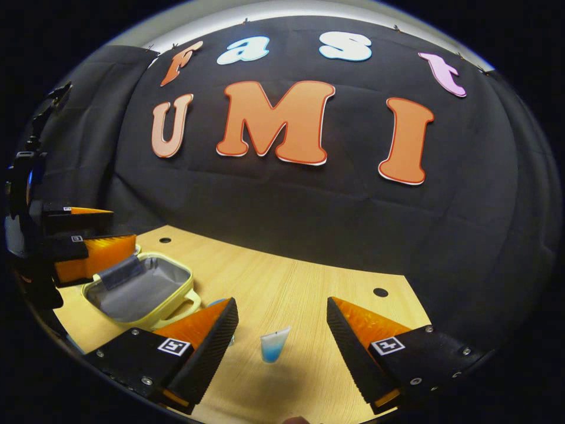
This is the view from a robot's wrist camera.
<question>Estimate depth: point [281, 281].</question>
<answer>Roughly 0.535 meters</answer>
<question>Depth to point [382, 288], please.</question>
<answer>Roughly 0.506 meters</answer>
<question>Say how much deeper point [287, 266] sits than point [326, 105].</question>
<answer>Roughly 0.167 meters</answer>
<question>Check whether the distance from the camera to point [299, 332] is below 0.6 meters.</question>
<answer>Yes</answer>
